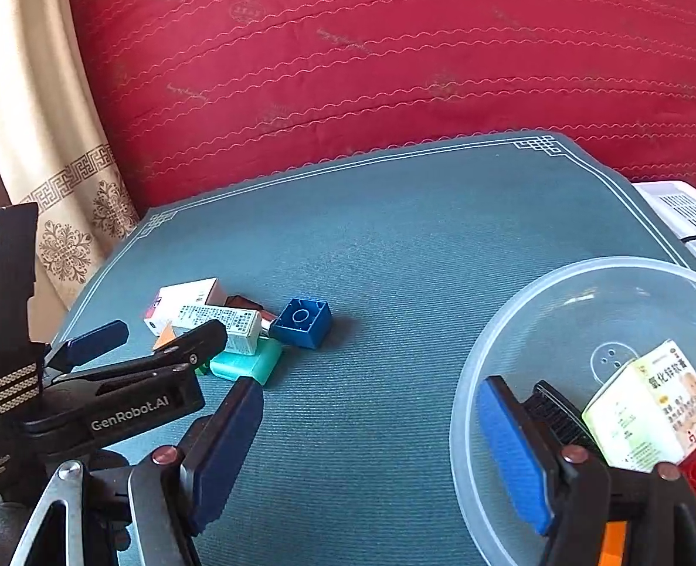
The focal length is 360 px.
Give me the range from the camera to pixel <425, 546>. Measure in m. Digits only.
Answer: 0.138
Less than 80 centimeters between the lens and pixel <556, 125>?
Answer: Yes.
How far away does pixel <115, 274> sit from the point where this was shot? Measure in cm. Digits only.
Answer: 46.4
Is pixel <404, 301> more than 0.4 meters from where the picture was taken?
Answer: No.
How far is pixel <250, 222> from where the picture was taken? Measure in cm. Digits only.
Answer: 46.3
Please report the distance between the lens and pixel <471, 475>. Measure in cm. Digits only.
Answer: 13.2
